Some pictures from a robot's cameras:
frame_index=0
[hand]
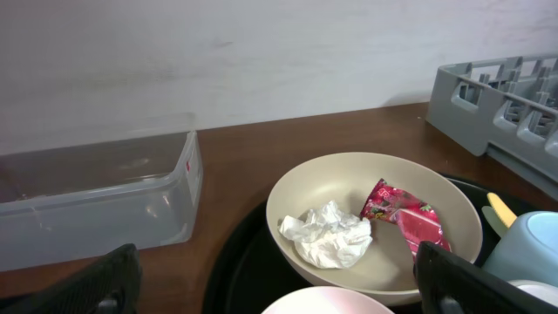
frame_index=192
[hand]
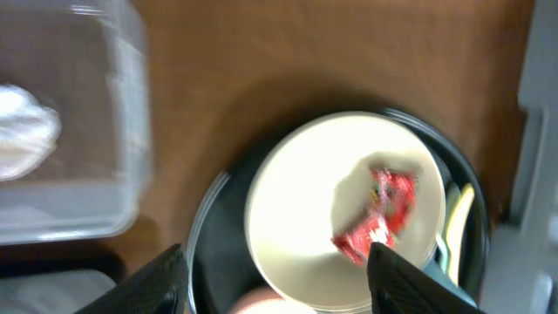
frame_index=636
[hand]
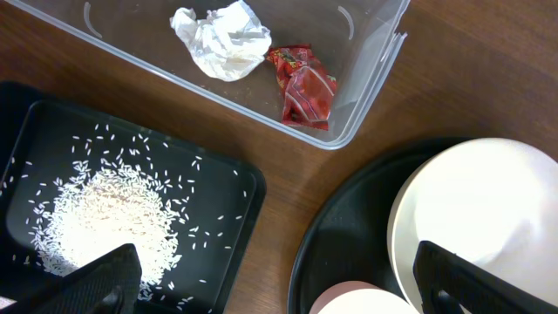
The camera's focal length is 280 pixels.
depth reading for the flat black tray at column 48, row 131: 290 mm.
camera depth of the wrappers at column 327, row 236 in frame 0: 279 mm.
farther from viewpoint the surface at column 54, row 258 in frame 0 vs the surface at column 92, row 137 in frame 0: The surface at column 92, row 137 in frame 0.
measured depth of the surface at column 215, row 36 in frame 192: 280 mm.
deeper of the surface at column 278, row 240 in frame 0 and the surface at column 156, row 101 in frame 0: The surface at column 156, row 101 in frame 0.
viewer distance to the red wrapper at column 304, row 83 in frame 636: 258 mm.
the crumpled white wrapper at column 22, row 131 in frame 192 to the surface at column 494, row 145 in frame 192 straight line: 506 mm.
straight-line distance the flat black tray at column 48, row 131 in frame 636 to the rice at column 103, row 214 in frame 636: 103 mm.
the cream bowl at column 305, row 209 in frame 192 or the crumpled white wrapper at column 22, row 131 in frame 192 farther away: The cream bowl.
